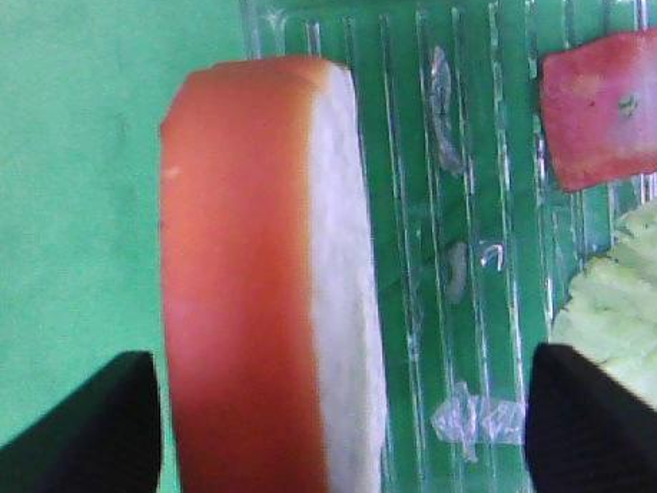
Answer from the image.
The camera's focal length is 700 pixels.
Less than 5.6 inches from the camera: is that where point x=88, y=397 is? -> Yes
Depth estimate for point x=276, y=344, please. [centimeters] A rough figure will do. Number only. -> 8
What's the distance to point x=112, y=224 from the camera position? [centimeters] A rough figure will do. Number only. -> 22
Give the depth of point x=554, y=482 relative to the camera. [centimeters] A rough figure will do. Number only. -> 11
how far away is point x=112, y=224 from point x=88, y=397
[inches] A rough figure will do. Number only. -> 5
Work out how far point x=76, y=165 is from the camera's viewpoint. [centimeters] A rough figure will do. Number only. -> 21
